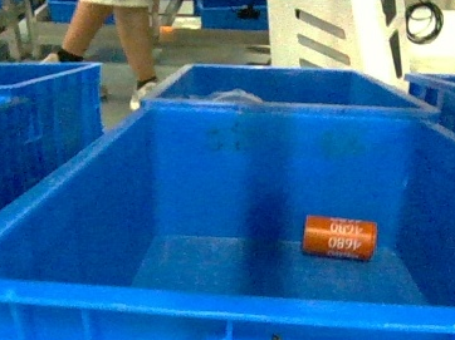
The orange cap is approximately 4.2 centimetres in width.
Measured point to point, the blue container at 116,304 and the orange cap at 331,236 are 41.8 centimetres apart.
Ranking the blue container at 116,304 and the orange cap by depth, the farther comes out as the orange cap.
